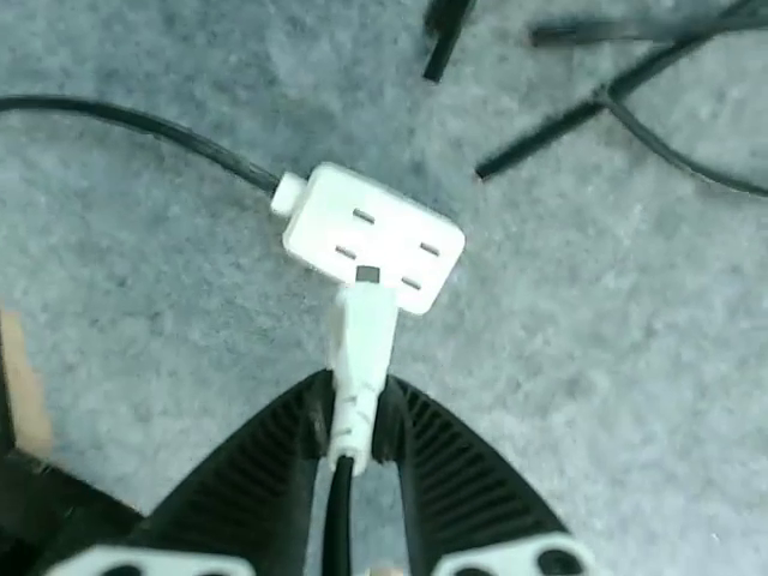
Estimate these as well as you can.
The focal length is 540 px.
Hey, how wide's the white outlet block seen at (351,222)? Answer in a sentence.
It's about 31 millimetres across.

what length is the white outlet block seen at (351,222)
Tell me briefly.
Approximately 57 millimetres.

